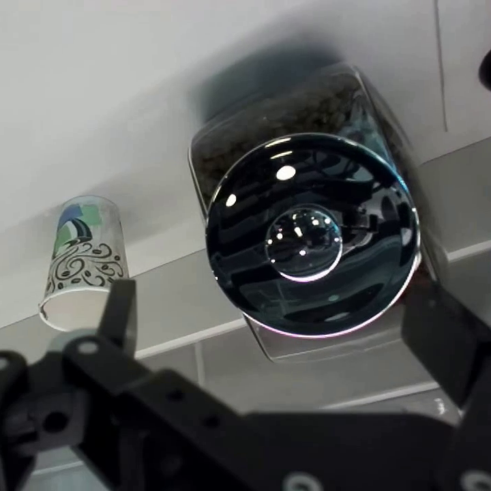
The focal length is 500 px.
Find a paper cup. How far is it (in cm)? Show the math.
Position in the image: (86, 259)
Endpoints: (51, 257), (129, 275)
Apparent size = √((129 - 51)² + (275 - 257)²) = 80 px
Real size ≈ 7.3 cm
Distance from the camera = focal length × real size / apparent size = 500 × 7.3 / 80 = 45.6 cm
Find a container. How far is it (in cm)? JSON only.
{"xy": [280, 129], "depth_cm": 33.0}
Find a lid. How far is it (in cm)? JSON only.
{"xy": [311, 301], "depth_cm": 30.4}
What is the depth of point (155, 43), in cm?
35.9
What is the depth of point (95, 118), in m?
0.411
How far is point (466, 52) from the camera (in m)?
0.387
